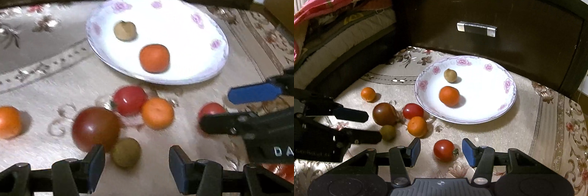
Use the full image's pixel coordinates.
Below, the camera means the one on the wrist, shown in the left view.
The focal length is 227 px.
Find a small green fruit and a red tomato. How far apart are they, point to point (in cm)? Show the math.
Small green fruit: at (126, 152), depth ~ 18.0 cm
Red tomato: at (130, 100), depth ~ 21.2 cm
Difference across the image ~ 4.3 cm
Depth difference = 21.2 - 18.0 = 3.2 cm
Total distance = sqrt(difference across the image**2 + depth difference**2) = sqrt(4.3**2 + 3.2**2) = 5.4 cm
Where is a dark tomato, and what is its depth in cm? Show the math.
Position in the image: (96, 129)
Opposite edges: (72, 124), (119, 135)
Apparent span = sqrt((119 - 72)**2 + (135 - 124)**2) = 48 px
True span ~ 3.9 cm
Distance = focal length * true span / apparent span = 227 * 3.9 / 48 = 18.4 cm
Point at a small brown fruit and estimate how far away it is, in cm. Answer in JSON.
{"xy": [124, 30], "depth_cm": 26.8}
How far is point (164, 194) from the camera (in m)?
0.18
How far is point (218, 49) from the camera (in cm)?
27.3
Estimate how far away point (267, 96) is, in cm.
17.9
